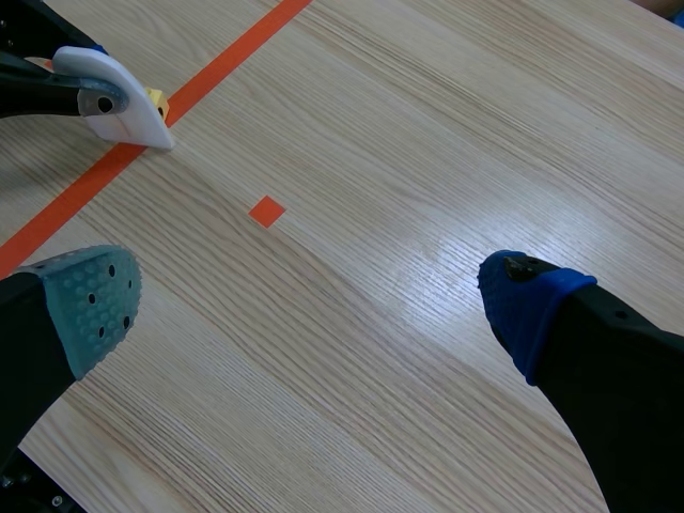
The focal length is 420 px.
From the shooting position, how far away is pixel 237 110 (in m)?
0.335

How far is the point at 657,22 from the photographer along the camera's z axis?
1.333ft

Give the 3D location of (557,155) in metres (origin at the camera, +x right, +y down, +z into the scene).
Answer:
(0.173, -0.082, 0.344)

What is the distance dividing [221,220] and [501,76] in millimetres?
272

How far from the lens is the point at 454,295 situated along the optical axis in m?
0.297

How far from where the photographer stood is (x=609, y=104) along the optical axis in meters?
0.367

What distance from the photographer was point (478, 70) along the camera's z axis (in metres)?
0.369

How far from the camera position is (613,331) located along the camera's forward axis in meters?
0.073

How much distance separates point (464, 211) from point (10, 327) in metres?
0.292

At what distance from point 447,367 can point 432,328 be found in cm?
2.7

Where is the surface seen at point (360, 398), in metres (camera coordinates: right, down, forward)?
(0.008, 0.093, 0.269)

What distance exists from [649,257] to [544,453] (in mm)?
173

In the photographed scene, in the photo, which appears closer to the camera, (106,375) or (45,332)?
(45,332)

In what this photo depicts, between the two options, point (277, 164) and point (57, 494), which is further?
point (277, 164)

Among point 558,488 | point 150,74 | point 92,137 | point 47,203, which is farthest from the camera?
point 150,74

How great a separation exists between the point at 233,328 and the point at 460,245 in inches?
6.76

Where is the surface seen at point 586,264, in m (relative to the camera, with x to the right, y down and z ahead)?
(0.179, 0.008, 0.313)

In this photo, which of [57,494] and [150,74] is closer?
[57,494]

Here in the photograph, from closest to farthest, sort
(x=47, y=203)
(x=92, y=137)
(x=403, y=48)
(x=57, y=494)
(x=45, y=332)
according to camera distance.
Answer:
1. (x=45, y=332)
2. (x=57, y=494)
3. (x=47, y=203)
4. (x=92, y=137)
5. (x=403, y=48)

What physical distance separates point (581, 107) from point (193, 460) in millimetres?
407

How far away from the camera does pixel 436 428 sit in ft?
0.873

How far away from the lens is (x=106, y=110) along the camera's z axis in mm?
262

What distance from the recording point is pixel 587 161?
13.55 inches
